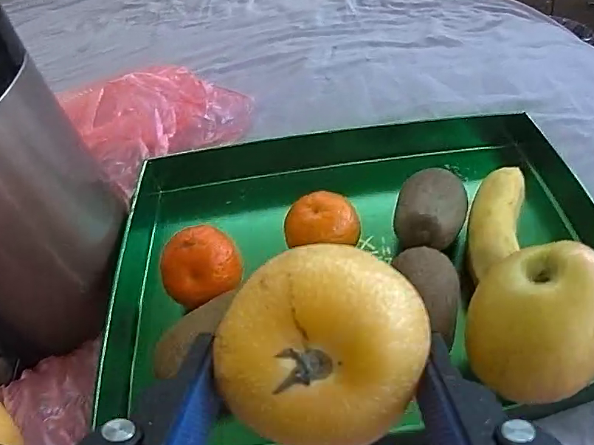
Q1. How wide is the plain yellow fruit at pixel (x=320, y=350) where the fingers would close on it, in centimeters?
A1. 4.6 centimeters

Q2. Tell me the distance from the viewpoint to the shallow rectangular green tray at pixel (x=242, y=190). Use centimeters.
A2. 33.0 centimeters

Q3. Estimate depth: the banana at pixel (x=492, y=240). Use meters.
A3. 0.241 meters

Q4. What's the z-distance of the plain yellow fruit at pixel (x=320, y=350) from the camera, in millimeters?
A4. 94 millimeters

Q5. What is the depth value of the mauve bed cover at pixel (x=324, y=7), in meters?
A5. 0.623 meters

